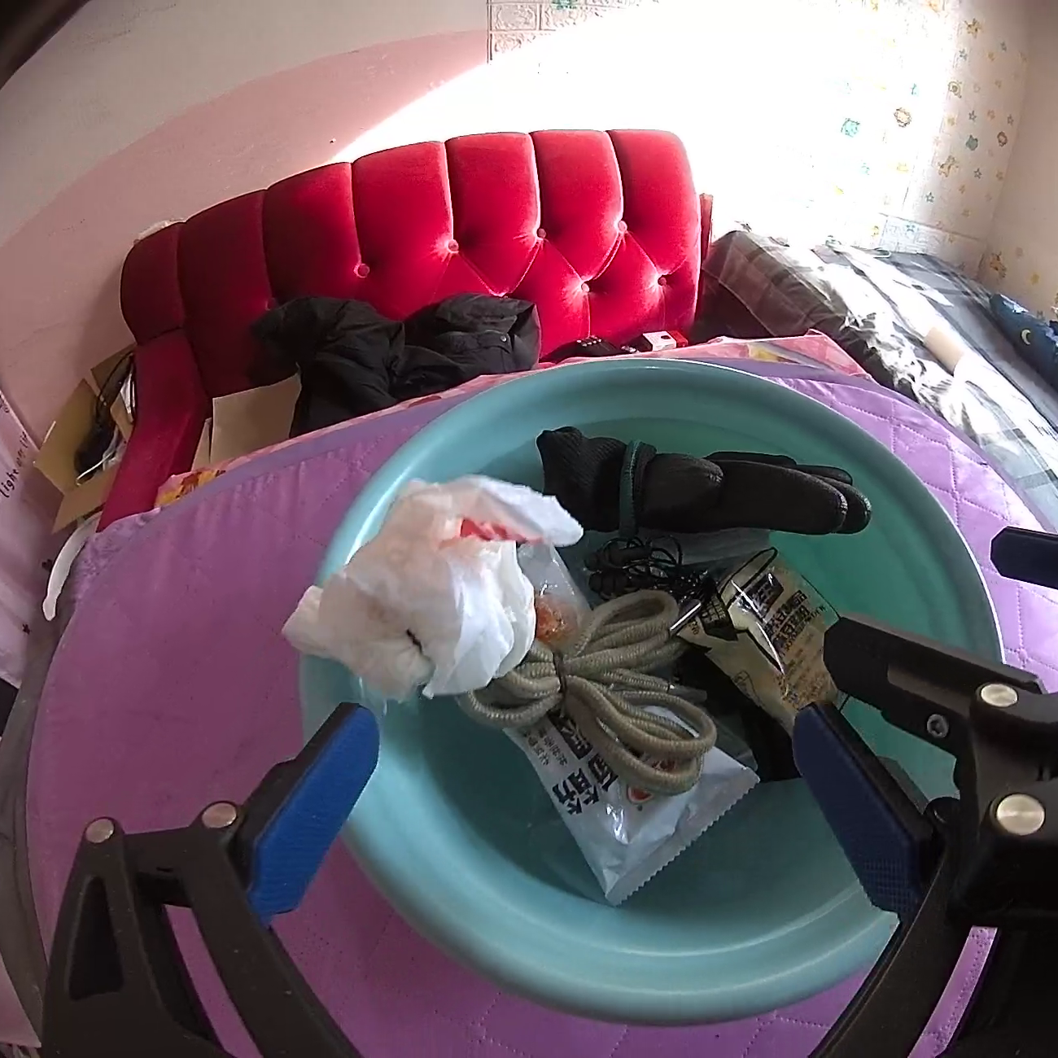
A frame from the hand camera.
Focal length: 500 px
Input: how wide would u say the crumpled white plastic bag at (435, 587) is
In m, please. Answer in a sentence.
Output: The width across the crumpled white plastic bag at (435, 587) works out to 0.054 metres.
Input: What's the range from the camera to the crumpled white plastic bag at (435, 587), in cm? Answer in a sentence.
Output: Along the camera's viewing axis, the crumpled white plastic bag at (435, 587) is 12.0 centimetres out.
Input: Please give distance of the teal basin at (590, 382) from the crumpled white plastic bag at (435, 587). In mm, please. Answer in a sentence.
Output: The direct distance between the teal basin at (590, 382) and the crumpled white plastic bag at (435, 587) works out to 151 millimetres.
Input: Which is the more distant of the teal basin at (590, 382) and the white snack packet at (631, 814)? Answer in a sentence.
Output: Comparing the white snack packet at (631, 814) and the teal basin at (590, 382), the more distant object is the teal basin.
